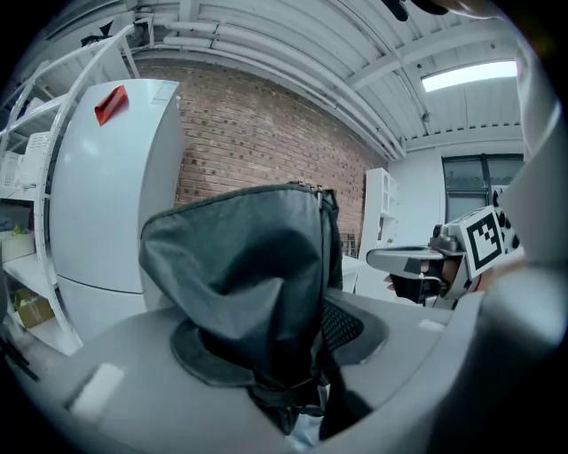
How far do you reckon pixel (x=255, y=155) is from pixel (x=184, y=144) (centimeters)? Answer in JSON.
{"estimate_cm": 56.9}
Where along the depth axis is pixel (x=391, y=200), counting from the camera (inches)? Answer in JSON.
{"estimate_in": 73.4}
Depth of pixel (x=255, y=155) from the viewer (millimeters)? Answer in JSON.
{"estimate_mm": 1076}
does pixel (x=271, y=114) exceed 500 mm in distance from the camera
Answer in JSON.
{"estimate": true}
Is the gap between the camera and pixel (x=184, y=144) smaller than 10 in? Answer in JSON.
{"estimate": false}
